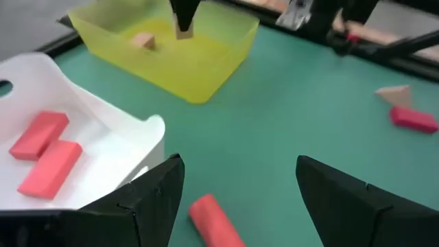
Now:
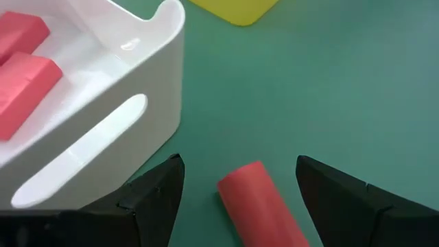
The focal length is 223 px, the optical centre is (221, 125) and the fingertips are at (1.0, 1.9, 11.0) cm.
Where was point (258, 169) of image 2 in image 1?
[211, 199]
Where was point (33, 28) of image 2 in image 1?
[60, 121]
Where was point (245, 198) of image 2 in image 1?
[205, 216]
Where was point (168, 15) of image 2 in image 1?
[156, 124]
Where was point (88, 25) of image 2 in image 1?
[97, 116]
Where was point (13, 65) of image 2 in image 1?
[53, 150]
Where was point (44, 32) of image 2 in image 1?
[66, 122]
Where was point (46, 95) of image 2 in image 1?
[73, 166]
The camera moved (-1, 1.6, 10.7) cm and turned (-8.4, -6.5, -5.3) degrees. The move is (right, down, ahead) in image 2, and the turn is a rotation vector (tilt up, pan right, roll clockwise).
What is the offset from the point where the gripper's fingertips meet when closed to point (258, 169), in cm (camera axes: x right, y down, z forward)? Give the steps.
Same point in image 1: (211, 199)
Lens distortion: small
Without the rotation = (211, 199) rotated by (8.4, 6.5, 5.3) degrees = (231, 164)
Parallax in x = 231 − 258 = -27 px
Pixels from centre = 231 − 221 = 10 px
Depth = (focal length × move right − pixels from centre × move ahead) / parallax = (223 × (-1) − 10 × 10.7) / (-27) = (-223 − 107) / (-27) = -330 / (-27) = 12.2 cm
Right of the camera = (x − centre x) × depth / focal length = (258 − 221) × 12.2 / 223 = 2.0 cm
Down from the camera = (y − centre y) × depth / focal length = (169 − 125) × 12.2 / 223 = 2.4 cm
From the fingertips = (right, down, depth) − fingertips = (2.0, 2.4, 12.2) − (1.0, 1.9, 11.0) = (1.0, 0.5, 1.2) cm
Between the fingers? maybe
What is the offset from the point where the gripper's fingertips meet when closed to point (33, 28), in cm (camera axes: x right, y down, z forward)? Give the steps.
Same point in image 1: (60, 121)
Lens distortion: small
Without the rotation = (60, 121) rotated by (8.4, 6.5, 5.3) degrees = (96, 76)
Parallax in x = 96 − 33 = 63 px
Pixels from centre = 96 − 221 = -125 px
Depth = (focal length × move right − pixels from centre × move ahead) / parallax = (223 × (-1) − (-125) × 10.7) / 63 = (-223 − (-1337.5)) / 63 = 1114.5 / 63 = 17.7 cm
Right of the camera ≈ -15.1 cm
Down from the camera ≈ -7.9 cm
From the fingertips = (right, down, depth) − fingertips = (-15.1, -7.9, 17.7) − (1.0, 1.9, 11.0) = (-16.1, -9.8, 6.7) cm
Between the fingers? no
